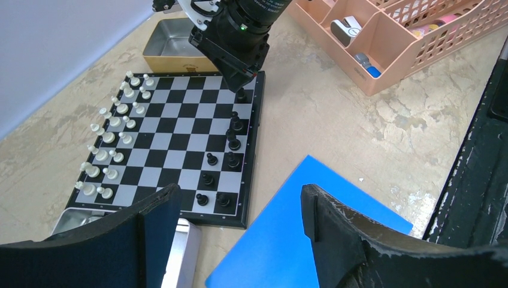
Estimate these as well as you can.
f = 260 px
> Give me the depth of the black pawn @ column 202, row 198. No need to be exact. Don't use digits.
Three hundred fifty-eight millimetres
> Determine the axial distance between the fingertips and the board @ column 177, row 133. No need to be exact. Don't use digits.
Two hundred twenty-four millimetres
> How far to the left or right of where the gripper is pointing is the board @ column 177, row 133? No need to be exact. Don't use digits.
One hundred twenty-seven millimetres left
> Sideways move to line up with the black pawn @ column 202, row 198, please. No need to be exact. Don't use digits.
Seventy millimetres left
